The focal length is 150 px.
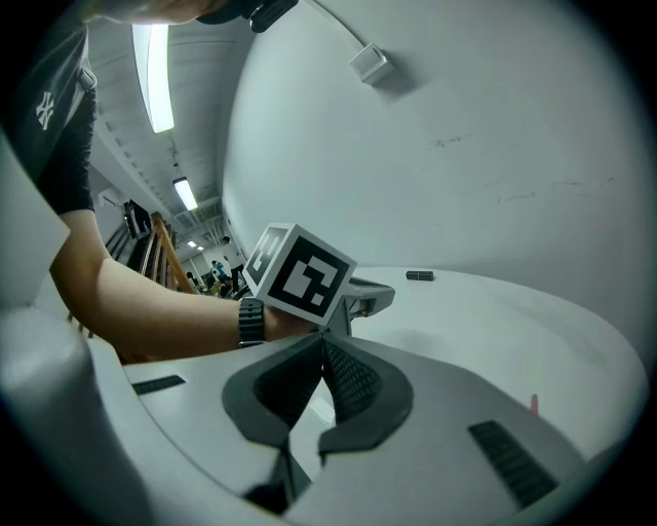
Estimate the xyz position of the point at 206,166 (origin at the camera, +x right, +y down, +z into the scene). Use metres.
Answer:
(-2.039, -1.591, 2.018)

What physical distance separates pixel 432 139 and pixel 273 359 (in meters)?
0.475

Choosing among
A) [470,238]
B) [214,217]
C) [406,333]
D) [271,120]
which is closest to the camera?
[406,333]

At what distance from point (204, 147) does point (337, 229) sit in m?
2.464

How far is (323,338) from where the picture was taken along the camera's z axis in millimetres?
99

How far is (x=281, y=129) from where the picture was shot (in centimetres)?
62.2

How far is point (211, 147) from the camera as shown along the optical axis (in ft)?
5.414

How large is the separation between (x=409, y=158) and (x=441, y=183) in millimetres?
105

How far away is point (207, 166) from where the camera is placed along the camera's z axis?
2.039 meters

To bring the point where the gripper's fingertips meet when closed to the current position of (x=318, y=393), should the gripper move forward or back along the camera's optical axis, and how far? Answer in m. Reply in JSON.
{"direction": "forward", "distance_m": 0.114}

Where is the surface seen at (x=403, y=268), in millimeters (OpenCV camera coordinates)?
(257, 28, 485)

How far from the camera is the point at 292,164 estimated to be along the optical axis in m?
0.695

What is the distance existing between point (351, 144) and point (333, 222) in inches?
12.70

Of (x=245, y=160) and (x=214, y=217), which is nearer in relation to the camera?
(x=245, y=160)

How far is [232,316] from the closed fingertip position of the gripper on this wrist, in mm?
98

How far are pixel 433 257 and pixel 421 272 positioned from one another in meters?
0.068

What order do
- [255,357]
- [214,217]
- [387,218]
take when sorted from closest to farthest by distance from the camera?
[255,357] < [387,218] < [214,217]

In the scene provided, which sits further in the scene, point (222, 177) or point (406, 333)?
point (222, 177)

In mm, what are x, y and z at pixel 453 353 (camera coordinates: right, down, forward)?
(198, 147, 182)

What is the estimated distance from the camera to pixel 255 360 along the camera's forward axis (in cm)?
6.7

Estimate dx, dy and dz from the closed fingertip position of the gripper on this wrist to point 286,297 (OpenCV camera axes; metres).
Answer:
(-0.023, -0.025, 0.006)

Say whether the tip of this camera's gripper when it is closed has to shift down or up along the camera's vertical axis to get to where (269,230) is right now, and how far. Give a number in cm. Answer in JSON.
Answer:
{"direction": "up", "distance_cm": 8.2}

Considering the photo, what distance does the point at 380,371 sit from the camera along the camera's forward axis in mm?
61

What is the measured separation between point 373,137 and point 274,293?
48.7 cm

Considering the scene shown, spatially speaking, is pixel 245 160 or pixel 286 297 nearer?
pixel 286 297

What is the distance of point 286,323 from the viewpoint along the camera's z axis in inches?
5.58

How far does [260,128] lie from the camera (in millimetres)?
744
